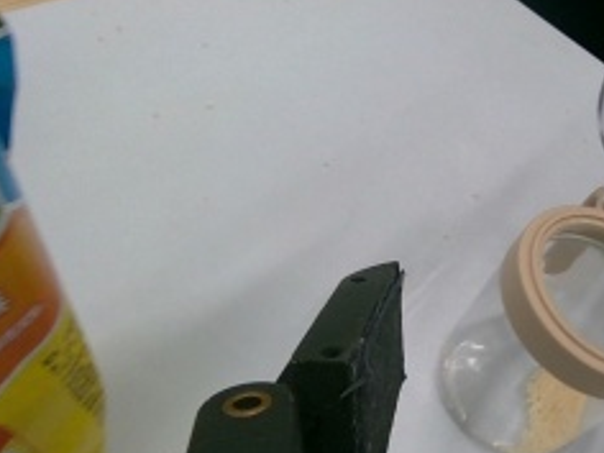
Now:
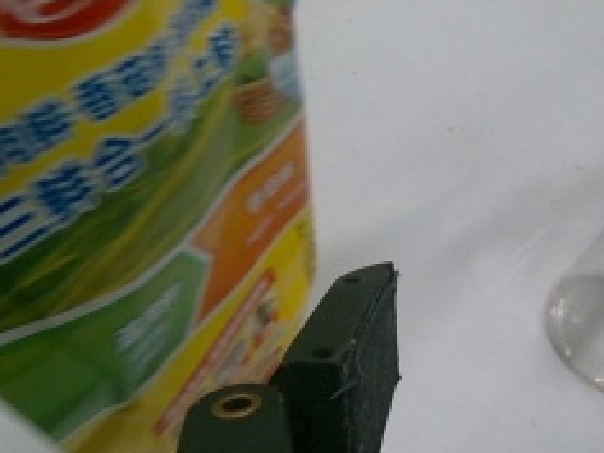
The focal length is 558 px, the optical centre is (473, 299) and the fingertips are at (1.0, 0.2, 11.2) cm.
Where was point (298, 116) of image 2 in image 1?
out of view
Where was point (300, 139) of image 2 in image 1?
[15, 257]
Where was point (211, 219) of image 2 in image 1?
out of view
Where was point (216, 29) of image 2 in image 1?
out of view
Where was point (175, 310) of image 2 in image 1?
out of view
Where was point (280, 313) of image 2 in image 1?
out of view
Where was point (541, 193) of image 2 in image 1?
[433, 228]
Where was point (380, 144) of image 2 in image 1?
[240, 190]
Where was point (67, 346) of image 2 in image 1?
out of view
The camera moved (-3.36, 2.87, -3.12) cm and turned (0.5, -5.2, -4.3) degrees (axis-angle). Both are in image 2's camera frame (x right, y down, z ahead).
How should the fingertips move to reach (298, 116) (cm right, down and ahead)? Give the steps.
In image 1: out of view, so can't triangulate
Depth by eye ≈ 14.2 cm
Right of the camera = (x − centre x) × depth ÷ focal length = (298 − 473) × 14.2 ÷ 558 = -4.5 cm
Down from the camera = (y − centre y) × depth ÷ focal length = (116 − 299) × 14.2 ÷ 558 = -4.7 cm
From the fingertips = (right, down, depth) − fingertips = (-4.5, -4.7, 14.2) − (1.0, 0.2, 11.2) = (-5.5, -4.9, 3.0) cm
If I closed now, would that point be between the fingertips? no
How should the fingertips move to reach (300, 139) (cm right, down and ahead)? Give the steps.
In image 1: (15, 257)
Lens distortion: small
Without the rotation = (15, 257) rotated by (-0.5, 5.2, 4.3) degrees = (98, 234)
Parallax in x = 98 − 300 = -202 px
Pixels from centre = 98 − 473 = -375 px
Depth = (focal length × move right − pixels from centre × move ahead) ÷ parallax = (558 × (-3.36) − (-375) × (-3.12)) ÷ (-202) = (-1874.88 − 1170) ÷ (-202) = -3044.88 ÷ (-202) = 15.1 cm
Right of the camera = (x − centre x) × depth ÷ focal length = (300 − 473) × 15.1 ÷ 558 = -4.7 cm
Down from the camera = (y − centre y) × depth ÷ focal length = (139 − 299) × 15.1 ÷ 558 = -4.3 cm
From the fingertips = (right, down, depth) − fingertips = (-4.7, -4.3, 15.1) − (1.0, 0.2, 11.2) = (-5.7, -4.5, 3.9) cm
If I closed now, would that point be between the fingertips? no
